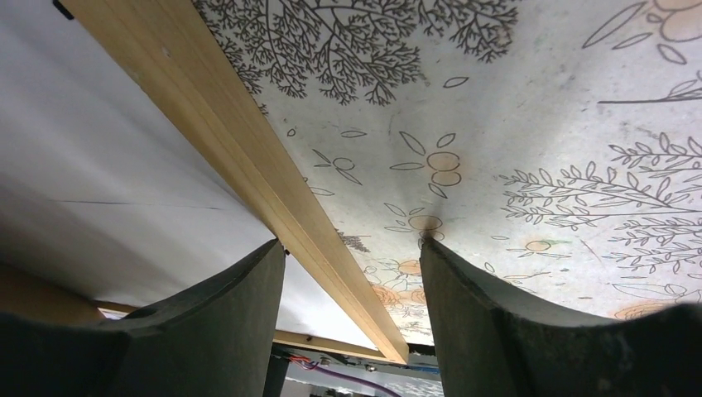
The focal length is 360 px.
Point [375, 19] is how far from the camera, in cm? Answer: About 7.4 cm from the camera.
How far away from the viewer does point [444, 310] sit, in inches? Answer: It's about 4.2 in away.
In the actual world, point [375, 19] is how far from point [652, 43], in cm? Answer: Somewhere around 5.3 cm.
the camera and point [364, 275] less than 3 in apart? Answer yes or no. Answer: no
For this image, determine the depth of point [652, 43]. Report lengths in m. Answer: Roughly 0.066 m.
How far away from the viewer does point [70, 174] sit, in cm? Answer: Roughly 16.5 cm.
